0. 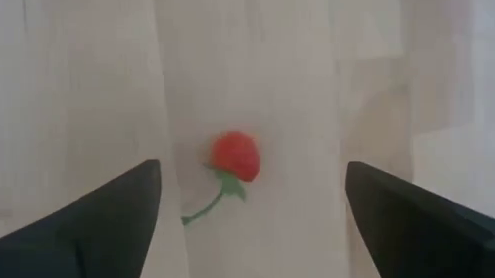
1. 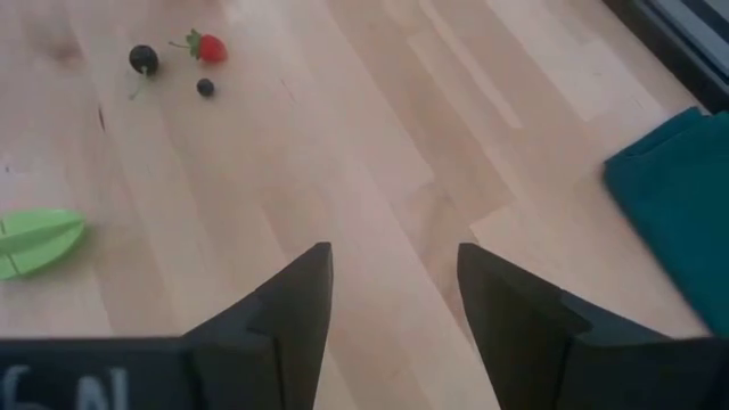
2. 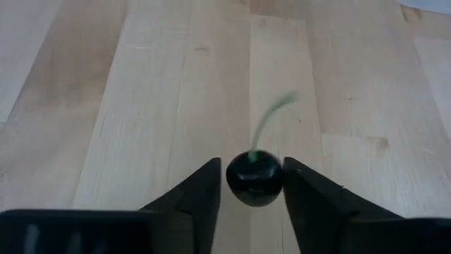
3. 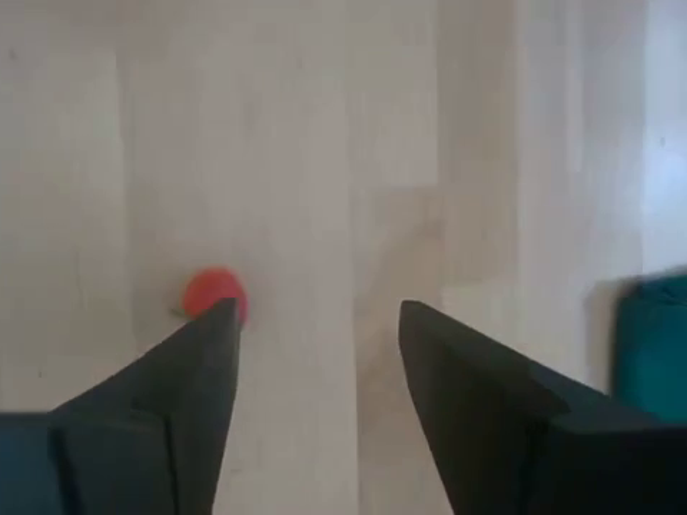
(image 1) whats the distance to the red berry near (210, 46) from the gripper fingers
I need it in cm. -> 32.7 cm.
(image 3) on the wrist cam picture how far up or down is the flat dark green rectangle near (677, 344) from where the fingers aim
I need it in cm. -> 8.3 cm down.
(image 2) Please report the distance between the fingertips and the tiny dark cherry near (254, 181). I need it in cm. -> 1.7 cm.
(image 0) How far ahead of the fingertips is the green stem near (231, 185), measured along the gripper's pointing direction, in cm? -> 5.5 cm.
